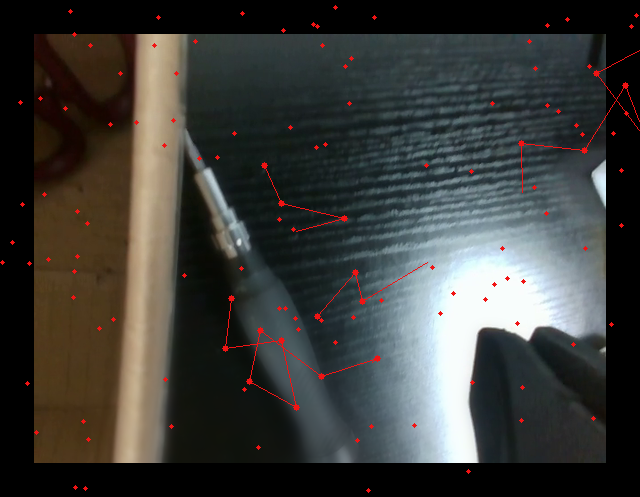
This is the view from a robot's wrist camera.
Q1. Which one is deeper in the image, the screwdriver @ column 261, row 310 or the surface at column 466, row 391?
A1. The surface at column 466, row 391.

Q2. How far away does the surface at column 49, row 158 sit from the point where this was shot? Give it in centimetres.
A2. Roughly 19.2 centimeters.

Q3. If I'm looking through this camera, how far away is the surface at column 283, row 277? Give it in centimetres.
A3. Roughly 22.1 centimeters.

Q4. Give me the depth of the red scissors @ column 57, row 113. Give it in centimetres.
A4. Roughly 19.0 centimeters.

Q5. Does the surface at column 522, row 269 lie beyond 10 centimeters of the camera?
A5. Yep.

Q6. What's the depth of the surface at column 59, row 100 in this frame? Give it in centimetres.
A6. Roughly 19.0 centimeters.

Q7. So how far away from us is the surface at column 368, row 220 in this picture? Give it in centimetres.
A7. Roughly 23.0 centimeters.

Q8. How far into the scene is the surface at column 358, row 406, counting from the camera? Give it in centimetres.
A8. Roughly 23.7 centimeters.

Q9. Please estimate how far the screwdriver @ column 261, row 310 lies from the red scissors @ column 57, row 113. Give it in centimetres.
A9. Roughly 9.9 centimeters.

